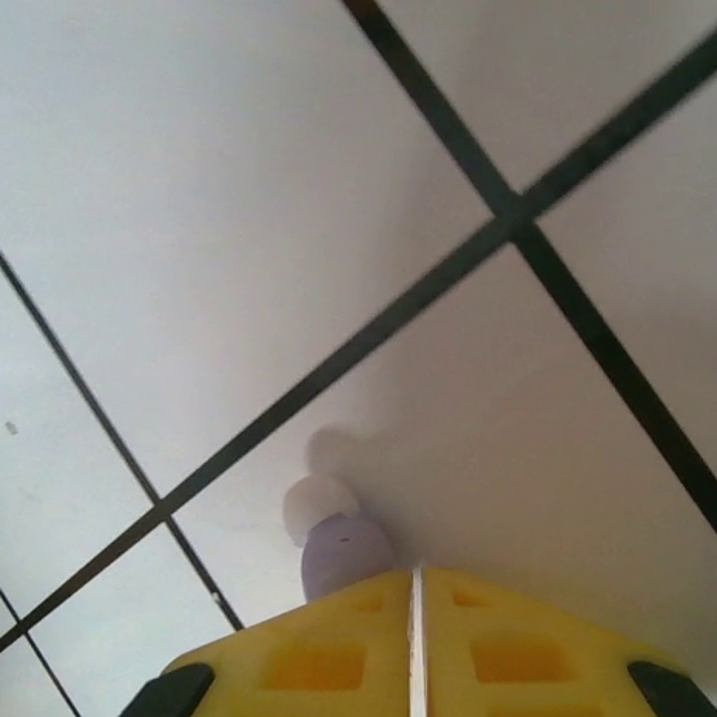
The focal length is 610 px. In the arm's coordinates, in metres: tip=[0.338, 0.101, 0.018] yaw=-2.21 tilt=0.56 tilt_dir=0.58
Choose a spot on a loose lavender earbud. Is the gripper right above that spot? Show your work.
Loose lavender earbud: at (341, 560)
Where the gripper would land: (439, 578)
Error right in the picture ~ -0.011 m
Error up in the picture ~ 0.007 m
Picture right, in the arm's axes = (cos(yaw), sin(yaw)) = (cos(-2.21), sin(-2.21)) = (-0.597, -0.803)
Picture up, in the arm's axes = (-sin(yaw), cos(yaw)) = (0.803, -0.597)
Move = error right * picture right + error up * picture up = -0.011 * (-0.597, -0.803) + 0.007 * (0.803, -0.597) = (0.012, 0.005) m
New position = tip + move = (0.338, 0.101) + (0.012, 0.005) = (0.350, 0.106) m
Distance to move = sqrt(0.012**2 + 0.005**2) = 0.013 m
Lined up (within 0.02 m)? 0.013 < 0.02, so yes
